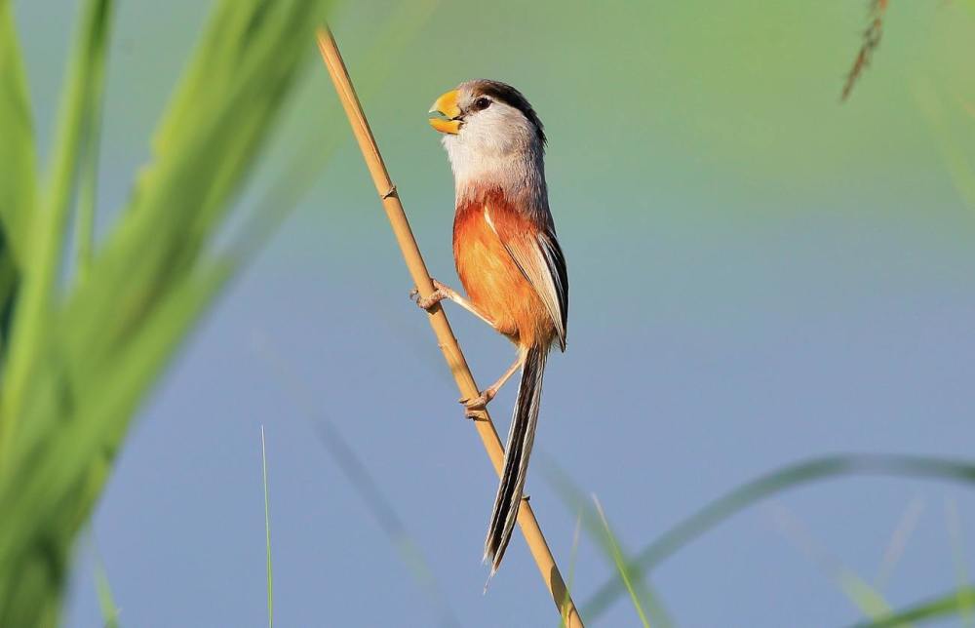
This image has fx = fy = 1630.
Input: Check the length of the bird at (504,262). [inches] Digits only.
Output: 7.1
